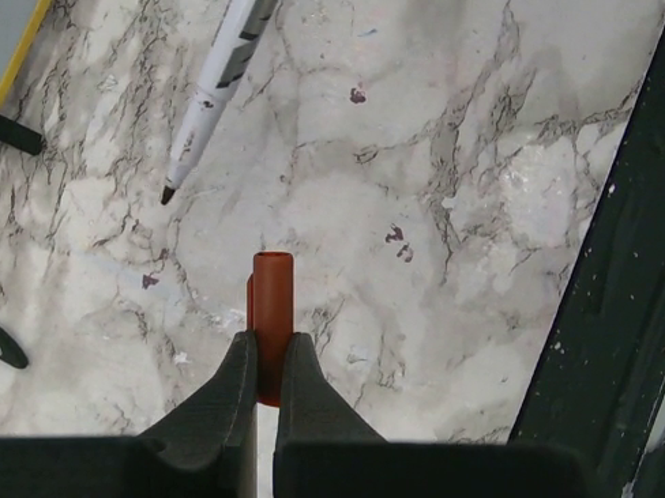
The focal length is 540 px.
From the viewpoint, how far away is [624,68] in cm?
29.8

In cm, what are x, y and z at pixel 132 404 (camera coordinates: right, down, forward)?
(-10.9, 8.5, 28.0)

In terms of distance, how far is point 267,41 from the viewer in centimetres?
30.2

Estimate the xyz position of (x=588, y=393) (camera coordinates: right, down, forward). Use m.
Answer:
(0.132, 0.075, 0.278)

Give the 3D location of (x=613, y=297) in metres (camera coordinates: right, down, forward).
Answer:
(0.146, 0.026, 0.284)

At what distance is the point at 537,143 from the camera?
29.4 cm

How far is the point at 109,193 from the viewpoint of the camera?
29.3cm

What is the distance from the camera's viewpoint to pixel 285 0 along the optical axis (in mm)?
304

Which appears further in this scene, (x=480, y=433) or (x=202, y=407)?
(x=480, y=433)

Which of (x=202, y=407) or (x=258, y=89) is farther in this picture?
(x=258, y=89)

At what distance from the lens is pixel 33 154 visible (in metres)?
0.290

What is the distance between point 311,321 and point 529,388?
0.390 ft

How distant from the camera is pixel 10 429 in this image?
10.97 inches

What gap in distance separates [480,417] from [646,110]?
185 millimetres

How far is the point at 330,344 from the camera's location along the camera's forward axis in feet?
0.927

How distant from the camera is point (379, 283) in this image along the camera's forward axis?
0.938 ft

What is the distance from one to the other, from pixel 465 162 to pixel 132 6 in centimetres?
20.8

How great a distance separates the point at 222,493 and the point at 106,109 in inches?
11.22

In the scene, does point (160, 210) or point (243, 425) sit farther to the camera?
point (160, 210)

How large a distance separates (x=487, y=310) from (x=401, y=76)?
0.442 ft

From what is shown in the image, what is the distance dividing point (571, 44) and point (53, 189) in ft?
0.971
